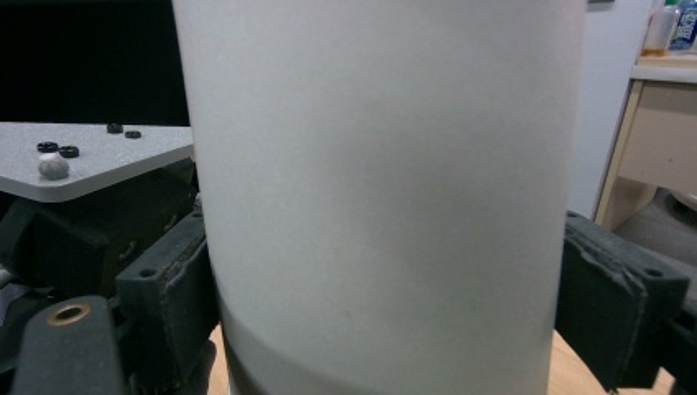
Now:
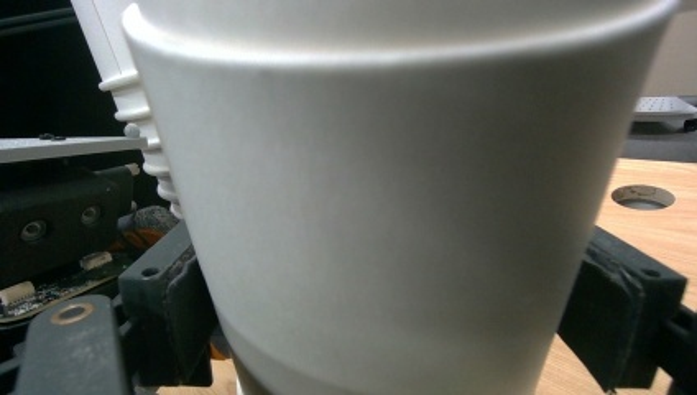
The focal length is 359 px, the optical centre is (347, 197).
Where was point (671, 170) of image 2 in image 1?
out of view
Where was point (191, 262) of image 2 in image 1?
on the gripper
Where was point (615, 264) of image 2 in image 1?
on the gripper
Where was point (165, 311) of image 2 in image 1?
on the gripper
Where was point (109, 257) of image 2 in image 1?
out of view
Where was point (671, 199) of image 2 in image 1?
out of view
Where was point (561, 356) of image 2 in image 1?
out of view
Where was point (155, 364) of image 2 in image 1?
on the gripper
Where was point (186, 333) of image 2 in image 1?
on the gripper
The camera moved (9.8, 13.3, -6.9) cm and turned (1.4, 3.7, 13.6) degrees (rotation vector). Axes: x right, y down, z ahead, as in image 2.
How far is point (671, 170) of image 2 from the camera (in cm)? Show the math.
In image 1: out of view, so can't triangulate
Estimated depth ≈ 38.4 cm
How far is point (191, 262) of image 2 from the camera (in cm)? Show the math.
In image 1: it moves with the camera, so can't triangulate
Estimated depth ≈ 7.0 cm
